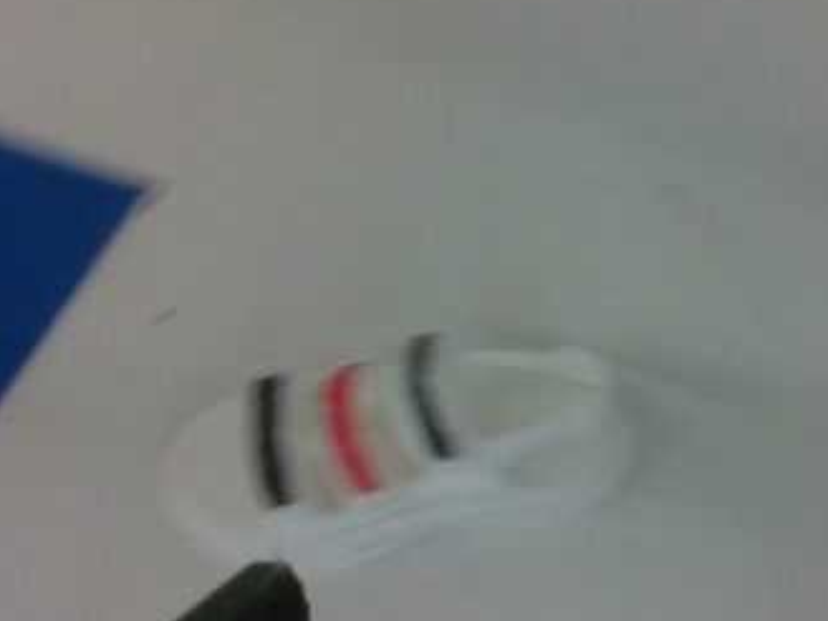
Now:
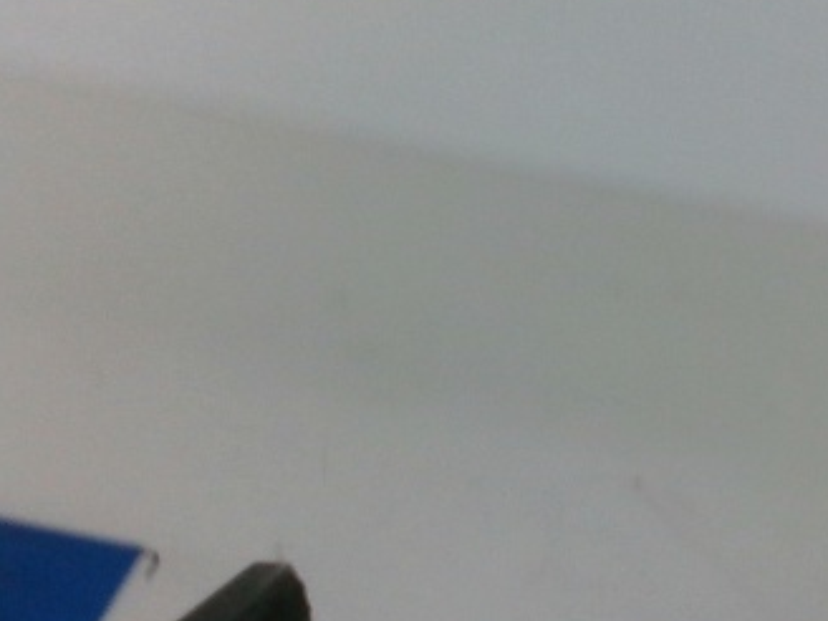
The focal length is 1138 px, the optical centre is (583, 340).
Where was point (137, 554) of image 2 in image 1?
[135, 194]
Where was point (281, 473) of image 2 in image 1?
[292, 132]
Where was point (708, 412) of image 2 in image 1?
[749, 127]
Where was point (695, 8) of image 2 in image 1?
out of view
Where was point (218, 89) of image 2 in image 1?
out of view
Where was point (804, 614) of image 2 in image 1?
[814, 352]
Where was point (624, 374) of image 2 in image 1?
[667, 72]
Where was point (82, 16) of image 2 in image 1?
out of view
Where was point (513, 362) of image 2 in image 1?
[550, 41]
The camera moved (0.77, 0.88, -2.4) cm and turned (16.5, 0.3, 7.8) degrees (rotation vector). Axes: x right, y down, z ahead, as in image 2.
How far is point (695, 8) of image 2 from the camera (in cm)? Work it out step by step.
Same point in image 1: out of view, so can't triangulate
Depth by eye ~ 56.9 cm
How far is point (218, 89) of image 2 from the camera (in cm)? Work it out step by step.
Same point in image 1: out of view, so can't triangulate
Depth by eye ~ 63.8 cm
